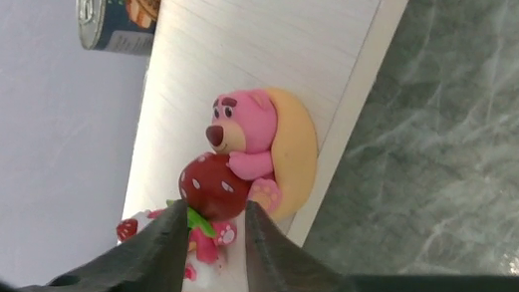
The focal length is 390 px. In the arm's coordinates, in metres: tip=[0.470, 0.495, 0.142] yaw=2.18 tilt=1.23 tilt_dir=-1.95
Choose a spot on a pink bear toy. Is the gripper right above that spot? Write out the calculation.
Pink bear toy: at (246, 139)
Where the gripper would land: (398, 199)
Offset right in the picture ≈ -0.008 m
Offset up in the picture ≈ 0.029 m
Picture right, in the arm's axes = (cos(yaw), sin(yaw)) = (cos(2.18), sin(2.18)) = (-0.572, 0.820)
Picture up, in the arm's axes = (-sin(yaw), cos(yaw)) = (-0.820, -0.572)
Move = offset right * picture right + offset up * picture up = -0.008 * (-0.572, 0.820) + 0.029 * (-0.820, -0.572) = (-0.019, -0.023) m
Target = tip + move = (0.470, 0.495) + (-0.019, -0.023) = (0.451, 0.472) m
Distance to move = sqrt((-0.019)^2 + (-0.023)^2) = 0.030 m
Lined up (within 0.02 m)? 0.030 >= 0.02, so no
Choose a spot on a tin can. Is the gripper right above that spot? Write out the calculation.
Tin can: at (120, 4)
Where the gripper would land: (398, 199)
Offset right in the picture ≈ -0.160 m
Offset up in the picture ≈ 0.142 m
Picture right, in the arm's axes = (cos(yaw), sin(yaw)) = (cos(2.18), sin(2.18)) = (-0.572, 0.820)
Picture up, in the arm's axes = (-sin(yaw), cos(yaw)) = (-0.820, -0.572)
Move = offset right * picture right + offset up * picture up = -0.160 * (-0.572, 0.820) + 0.142 * (-0.820, -0.572) = (-0.025, -0.212) m
Target = tip + move = (0.470, 0.495) + (-0.025, -0.212) = (0.445, 0.283) m
Distance to move = sqrt((-0.025)^2 + (-0.212)^2) = 0.213 m
Lined up (within 0.02 m)? 0.213 >= 0.02, so no
